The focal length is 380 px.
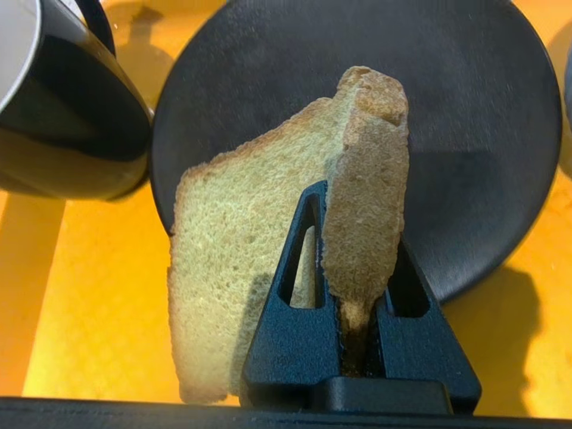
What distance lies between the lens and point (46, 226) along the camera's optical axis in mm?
228

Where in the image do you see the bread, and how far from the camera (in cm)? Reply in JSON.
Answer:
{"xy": [231, 238], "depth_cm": 13.7}

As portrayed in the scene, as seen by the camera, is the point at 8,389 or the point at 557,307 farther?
the point at 8,389

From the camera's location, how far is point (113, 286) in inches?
8.51

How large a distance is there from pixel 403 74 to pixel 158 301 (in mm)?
173

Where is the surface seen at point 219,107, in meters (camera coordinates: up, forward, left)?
(0.058, 0.210, 0.036)

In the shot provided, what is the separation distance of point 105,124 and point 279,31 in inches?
4.07

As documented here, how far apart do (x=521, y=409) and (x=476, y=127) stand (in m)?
0.124

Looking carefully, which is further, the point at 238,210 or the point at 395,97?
the point at 238,210

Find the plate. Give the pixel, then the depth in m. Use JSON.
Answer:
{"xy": [476, 118], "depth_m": 0.173}

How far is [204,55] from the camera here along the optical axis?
0.703ft

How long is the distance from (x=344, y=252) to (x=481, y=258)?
99 mm

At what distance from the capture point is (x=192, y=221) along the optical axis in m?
0.147

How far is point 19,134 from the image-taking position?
0.149 meters

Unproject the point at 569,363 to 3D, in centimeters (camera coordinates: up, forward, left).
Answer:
(-6.3, 15.4, -11.9)

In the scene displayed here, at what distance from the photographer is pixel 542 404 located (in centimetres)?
15.3

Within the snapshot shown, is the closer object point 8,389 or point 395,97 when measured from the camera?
point 395,97

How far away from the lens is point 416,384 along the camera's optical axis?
6.4cm

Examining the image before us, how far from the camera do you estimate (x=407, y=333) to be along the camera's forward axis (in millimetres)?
77
